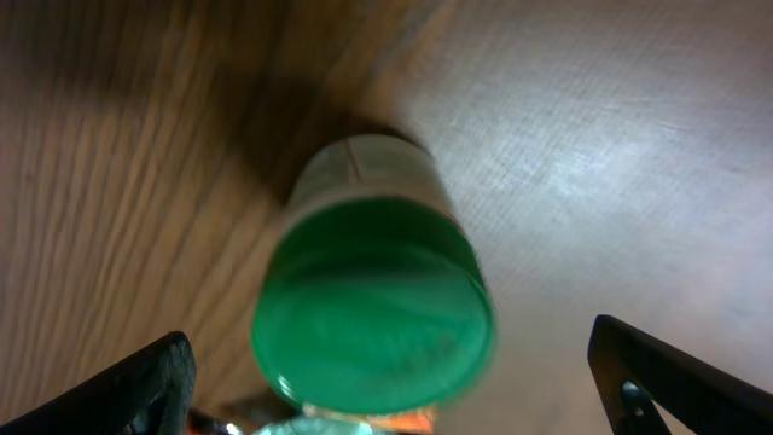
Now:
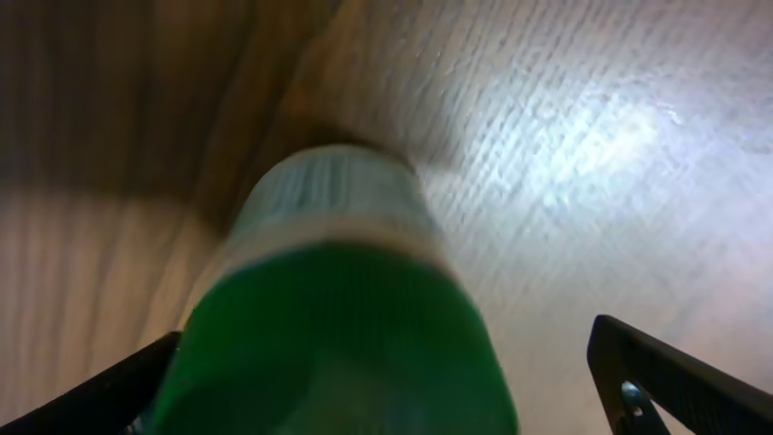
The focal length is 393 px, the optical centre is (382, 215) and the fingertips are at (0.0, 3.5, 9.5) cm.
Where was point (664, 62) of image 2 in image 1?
[664, 88]
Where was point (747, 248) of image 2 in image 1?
[718, 252]
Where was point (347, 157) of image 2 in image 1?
[397, 145]
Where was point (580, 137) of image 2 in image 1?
[594, 141]
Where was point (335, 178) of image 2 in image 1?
[393, 157]
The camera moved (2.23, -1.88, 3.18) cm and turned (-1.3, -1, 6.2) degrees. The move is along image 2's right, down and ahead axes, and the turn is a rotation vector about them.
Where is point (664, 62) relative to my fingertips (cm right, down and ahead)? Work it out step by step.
Same point in image 1: (664, 88)
Lens distortion: small
Corrected for the turn = (664, 88) rotated by (1.3, 1, -6.2) degrees = (661, 46)
Parallax in y = 46 - 62 = -16 px
Pixels from centre = 46 - 215 = -169 px
Depth = (focal length · move down - pixels from centre · move ahead) / parallax = (393 · (-1.88) - (-169) · 3.18) / (-16) = (-738.84 - (-537.42)) / (-16) = -201.42 / (-16) = 12.6 cm
Right of the camera ≈ 9.2 cm
Down from the camera ≈ -5.0 cm
From the fingertips = (right, down, depth) - fingertips = (9.2, -5.0, 12.6) - (0.0, 3.5, 9.5) = (9.2, -8.5, 3.1) cm
Would the fingertips close on that exact spot? no
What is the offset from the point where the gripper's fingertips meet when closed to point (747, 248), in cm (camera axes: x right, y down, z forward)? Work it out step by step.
Same point in image 1: (718, 252)
Lens distortion: small
Corrected for the turn = (718, 252) rotated by (1.3, 1, -6.2) degrees = (731, 206)
Parallax in y = 206 - 248 = -42 px
Pixels from centre = 206 - 215 = -9 px
Depth = (focal length · move down - pixels from centre · move ahead) / parallax = (393 · (-1.88) - (-9) · 3.18) / (-42) = (-738.84 - (-28.62)) / (-42) = -710.22 / (-42) = 16.9 cm
Right of the camera ≈ 15.9 cm
Down from the camera ≈ 1.4 cm
From the fingertips = (right, down, depth) - fingertips = (15.9, 1.4, 16.9) - (0.0, 3.5, 9.5) = (15.9, -2.1, 7.4) cm
Would the fingertips close on that exact spot? no
